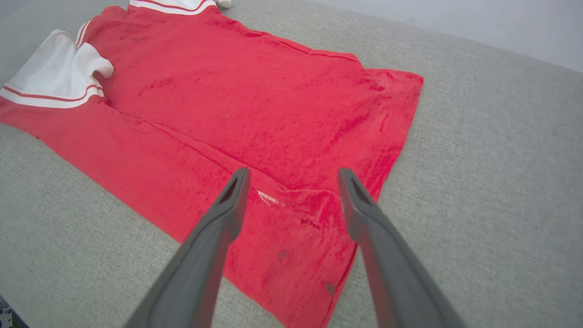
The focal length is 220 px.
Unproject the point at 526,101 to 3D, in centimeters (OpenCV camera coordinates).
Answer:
(25.3, -6.2, 22.3)

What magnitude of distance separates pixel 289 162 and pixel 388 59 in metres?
0.18

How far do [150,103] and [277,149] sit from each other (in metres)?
0.15

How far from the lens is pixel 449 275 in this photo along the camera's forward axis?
0.15 meters

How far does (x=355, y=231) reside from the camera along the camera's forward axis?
0.08 meters

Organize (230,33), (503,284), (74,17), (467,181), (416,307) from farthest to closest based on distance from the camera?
(74,17), (230,33), (467,181), (503,284), (416,307)

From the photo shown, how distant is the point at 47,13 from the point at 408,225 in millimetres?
666

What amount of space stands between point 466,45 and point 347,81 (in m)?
0.18

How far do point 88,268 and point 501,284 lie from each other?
0.32 meters

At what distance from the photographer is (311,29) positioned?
11.57 inches

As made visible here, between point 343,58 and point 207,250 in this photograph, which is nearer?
point 207,250

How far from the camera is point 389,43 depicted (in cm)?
27.4

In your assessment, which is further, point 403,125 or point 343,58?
point 343,58

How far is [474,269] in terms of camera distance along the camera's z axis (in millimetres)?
154

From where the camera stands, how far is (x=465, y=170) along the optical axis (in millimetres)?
186

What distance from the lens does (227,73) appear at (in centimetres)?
25.0

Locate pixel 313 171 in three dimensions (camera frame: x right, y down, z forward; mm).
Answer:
(21, 9, 189)

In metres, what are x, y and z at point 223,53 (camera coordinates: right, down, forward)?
(-0.080, -0.129, 0.269)

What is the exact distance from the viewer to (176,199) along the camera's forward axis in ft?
0.61

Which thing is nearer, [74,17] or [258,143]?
[258,143]

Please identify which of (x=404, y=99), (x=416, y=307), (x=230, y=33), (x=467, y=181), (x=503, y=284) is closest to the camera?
(x=416, y=307)

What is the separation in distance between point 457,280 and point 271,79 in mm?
241

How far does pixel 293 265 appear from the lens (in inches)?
6.28
